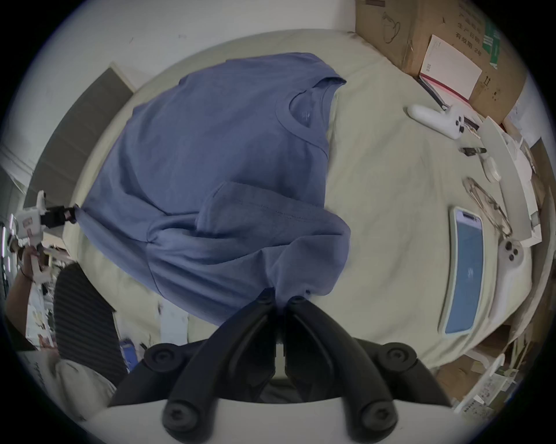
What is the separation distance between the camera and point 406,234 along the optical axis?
0.136 m

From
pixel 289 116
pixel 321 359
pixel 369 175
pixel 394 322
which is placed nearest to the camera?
pixel 321 359

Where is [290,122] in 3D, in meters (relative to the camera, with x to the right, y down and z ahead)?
(0.015, -0.123, 0.180)

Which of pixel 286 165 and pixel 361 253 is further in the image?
pixel 286 165

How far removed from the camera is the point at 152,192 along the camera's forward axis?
0.193 metres

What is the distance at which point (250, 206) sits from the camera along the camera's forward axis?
0.163 m

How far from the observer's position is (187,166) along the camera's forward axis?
18.9cm

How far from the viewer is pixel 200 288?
6.06 inches

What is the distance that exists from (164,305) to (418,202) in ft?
1.099

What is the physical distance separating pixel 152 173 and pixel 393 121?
0.367m

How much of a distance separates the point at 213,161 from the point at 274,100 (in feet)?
0.393

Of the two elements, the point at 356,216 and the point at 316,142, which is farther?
the point at 316,142

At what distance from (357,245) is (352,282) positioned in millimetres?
36

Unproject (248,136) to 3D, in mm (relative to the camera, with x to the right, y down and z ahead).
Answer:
(-36, -107, 185)

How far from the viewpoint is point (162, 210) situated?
0.191m

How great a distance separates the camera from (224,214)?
16.5 centimetres

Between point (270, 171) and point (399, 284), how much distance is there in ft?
0.593

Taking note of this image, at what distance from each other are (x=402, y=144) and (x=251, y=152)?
19.8 centimetres

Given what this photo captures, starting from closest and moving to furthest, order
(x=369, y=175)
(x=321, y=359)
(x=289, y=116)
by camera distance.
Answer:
(x=321, y=359), (x=369, y=175), (x=289, y=116)

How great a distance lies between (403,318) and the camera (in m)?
0.113

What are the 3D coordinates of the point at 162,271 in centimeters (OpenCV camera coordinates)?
(-14.2, 6.1, 16.6)

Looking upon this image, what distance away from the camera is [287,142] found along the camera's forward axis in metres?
0.179

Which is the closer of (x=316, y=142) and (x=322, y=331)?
(x=322, y=331)
